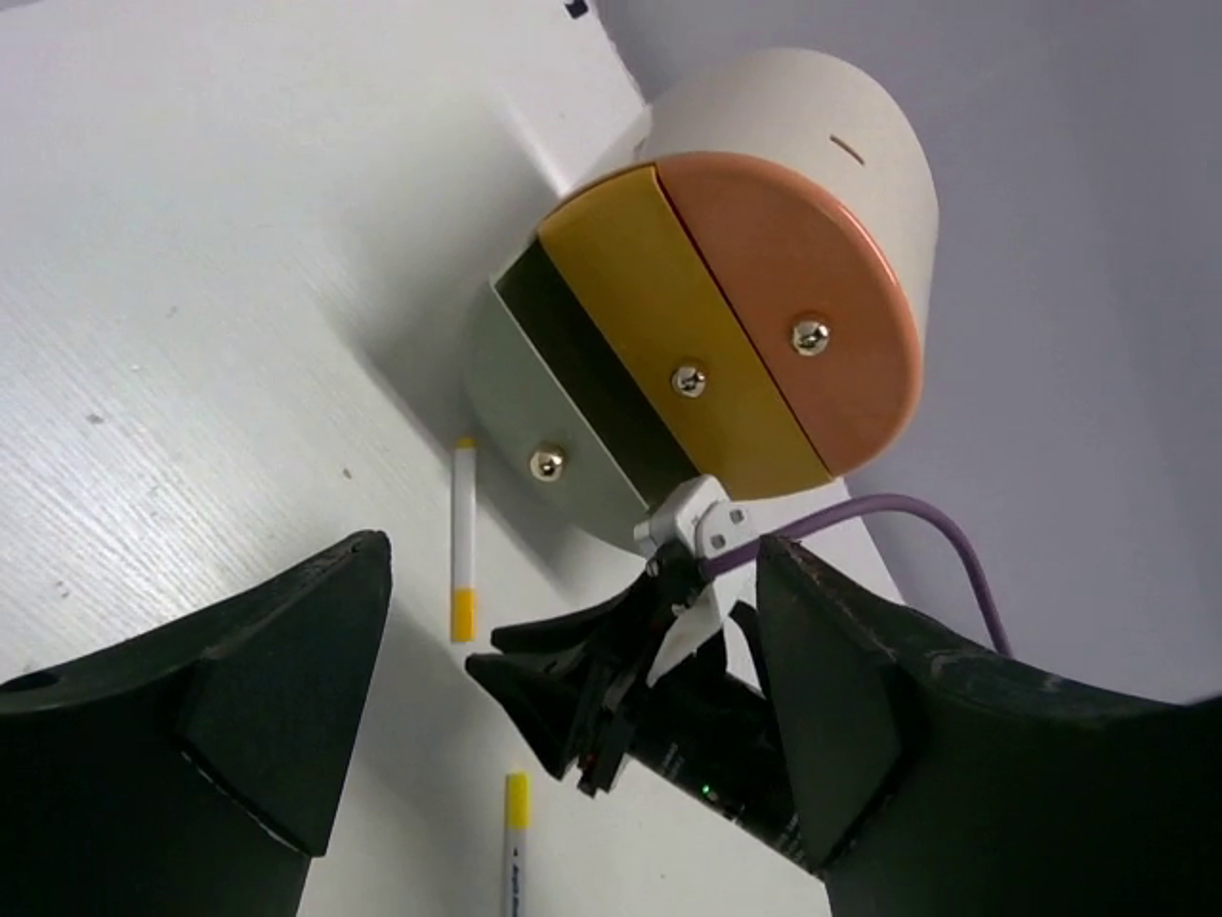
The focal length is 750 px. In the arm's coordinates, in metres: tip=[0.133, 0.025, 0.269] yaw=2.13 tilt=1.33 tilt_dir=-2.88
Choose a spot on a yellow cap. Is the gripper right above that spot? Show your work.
Yellow cap: at (520, 784)
Where the gripper would land: (106, 625)
Offset right in the image ~ 0.235 m
Offset up in the image ~ -0.076 m
Image right, in the arm's axes = (cos(yaw), sin(yaw)) = (cos(2.13), sin(2.13)) = (-0.531, 0.848)
Image up, in the arm's axes = (-sin(yaw), cos(yaw)) = (-0.848, -0.531)
Move = offset right * image right + offset up * image up = 0.235 * (-0.531, 0.848) + (-0.076) * (-0.848, -0.531) = (-0.060, 0.240) m
New position = tip + move = (0.133, 0.025) + (-0.060, 0.240) = (0.073, 0.265) m
Length of the move = sqrt((-0.060)**2 + 0.240**2) = 0.247 m
Lined up (within 0.02 m)? 0.247 >= 0.02, so no
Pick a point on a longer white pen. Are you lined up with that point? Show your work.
Longer white pen: at (464, 501)
Where the gripper would land: (106, 625)
Offset right in the image ~ 0.178 m
Offset up in the image ~ 0.088 m
Image right, in the arm's axes = (cos(yaw), sin(yaw)) = (cos(2.13), sin(2.13)) = (-0.531, 0.848)
Image up, in the arm's axes = (-sin(yaw), cos(yaw)) = (-0.848, -0.531)
Move = offset right * image right + offset up * image up = 0.178 * (-0.531, 0.848) + 0.088 * (-0.848, -0.531) = (-0.169, 0.104) m
New position = tip + move = (0.133, 0.025) + (-0.169, 0.104) = (-0.036, 0.129) m
Length of the move = sqrt((-0.169)**2 + 0.104**2) = 0.198 m
Lined up (within 0.02 m)? 0.198 >= 0.02, so no
